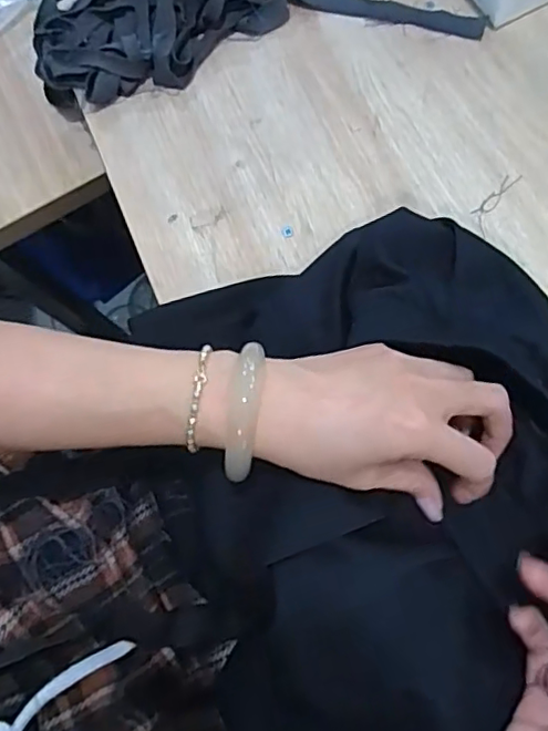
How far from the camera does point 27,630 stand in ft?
1.16

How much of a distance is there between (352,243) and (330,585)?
0.648 feet

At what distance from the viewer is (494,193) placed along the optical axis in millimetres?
412

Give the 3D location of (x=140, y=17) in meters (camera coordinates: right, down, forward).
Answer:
(-0.101, -0.265, 0.457)

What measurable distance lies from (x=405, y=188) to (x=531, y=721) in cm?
30.9

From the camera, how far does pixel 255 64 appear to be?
1.524 ft

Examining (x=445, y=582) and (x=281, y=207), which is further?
(x=281, y=207)

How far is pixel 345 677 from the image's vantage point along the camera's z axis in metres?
0.35

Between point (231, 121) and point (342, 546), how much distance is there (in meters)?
0.30

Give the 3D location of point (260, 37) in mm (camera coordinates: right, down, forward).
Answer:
(-10, -258, 467)

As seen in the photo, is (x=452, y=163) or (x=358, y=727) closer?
(x=358, y=727)

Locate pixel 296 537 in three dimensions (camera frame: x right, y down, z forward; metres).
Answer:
(0.013, 0.087, 0.346)

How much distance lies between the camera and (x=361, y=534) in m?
0.34

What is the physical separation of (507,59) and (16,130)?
0.41 meters

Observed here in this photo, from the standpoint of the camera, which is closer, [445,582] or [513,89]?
[445,582]

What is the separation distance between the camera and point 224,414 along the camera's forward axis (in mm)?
317

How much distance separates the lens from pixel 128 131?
1.523 feet

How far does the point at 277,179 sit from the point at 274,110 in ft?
0.20

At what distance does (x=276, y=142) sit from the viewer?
44.6cm

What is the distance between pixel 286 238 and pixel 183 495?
0.18 m

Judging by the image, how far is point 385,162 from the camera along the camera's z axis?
43.1cm
